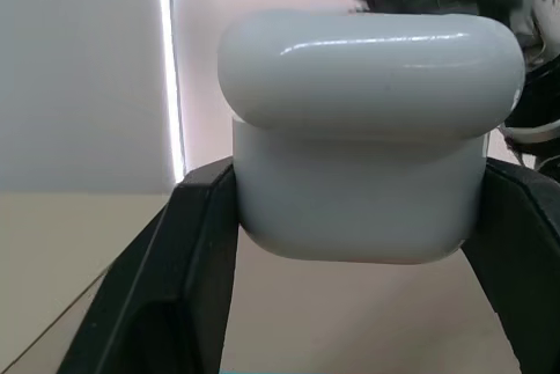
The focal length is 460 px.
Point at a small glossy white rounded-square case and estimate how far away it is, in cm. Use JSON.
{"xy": [368, 133], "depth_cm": 7.7}
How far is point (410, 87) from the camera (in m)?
0.072
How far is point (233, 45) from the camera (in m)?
0.076
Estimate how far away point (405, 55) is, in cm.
7.2
